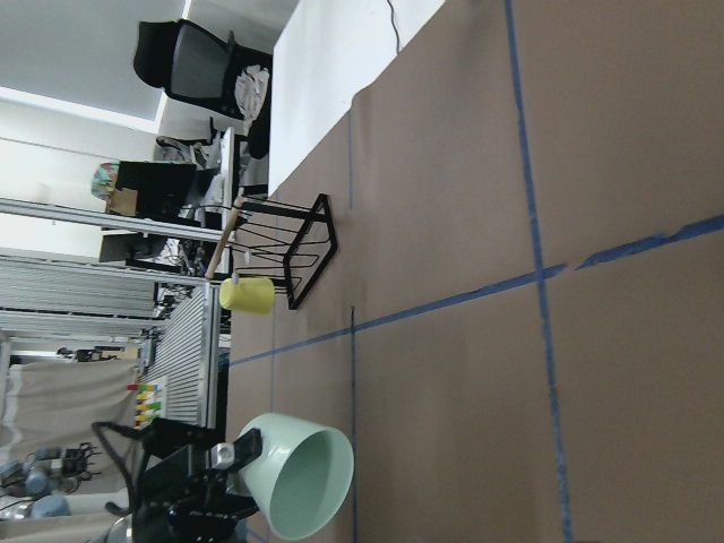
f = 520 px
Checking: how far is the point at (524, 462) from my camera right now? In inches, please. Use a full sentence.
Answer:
The point at (524, 462) appears at a camera distance of 19.4 in.
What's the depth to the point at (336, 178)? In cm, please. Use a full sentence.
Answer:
The distance between the lens and the point at (336, 178) is 96.3 cm.
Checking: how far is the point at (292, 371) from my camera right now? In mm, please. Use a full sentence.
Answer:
In this image, the depth of the point at (292, 371) is roughly 1060 mm.
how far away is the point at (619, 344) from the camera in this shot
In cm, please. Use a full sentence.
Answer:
Along the camera's viewing axis, the point at (619, 344) is 41.9 cm out.
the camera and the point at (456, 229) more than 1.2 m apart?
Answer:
no
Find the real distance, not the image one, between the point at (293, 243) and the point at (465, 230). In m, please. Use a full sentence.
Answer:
From the point at (293, 243) to the point at (465, 230) it is 0.547 m.
